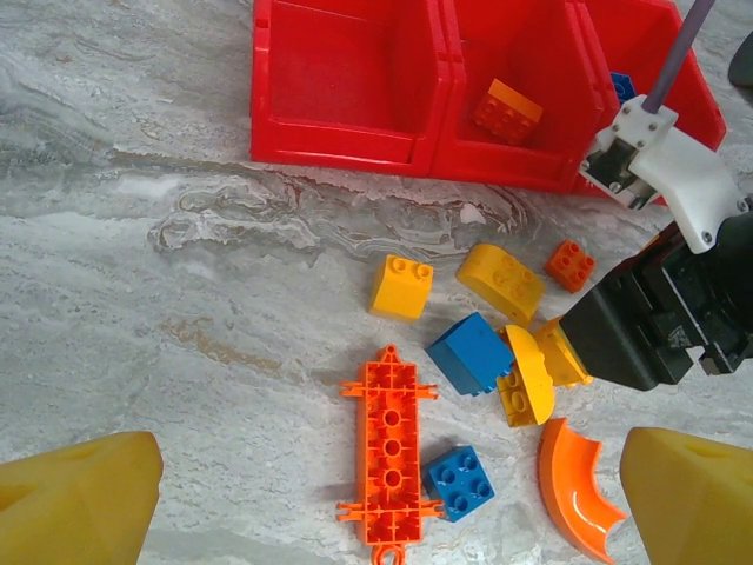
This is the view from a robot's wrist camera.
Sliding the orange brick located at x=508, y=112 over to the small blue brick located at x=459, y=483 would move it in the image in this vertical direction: down.
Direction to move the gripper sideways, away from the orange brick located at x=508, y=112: left.
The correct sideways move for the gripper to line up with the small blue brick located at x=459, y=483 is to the right.
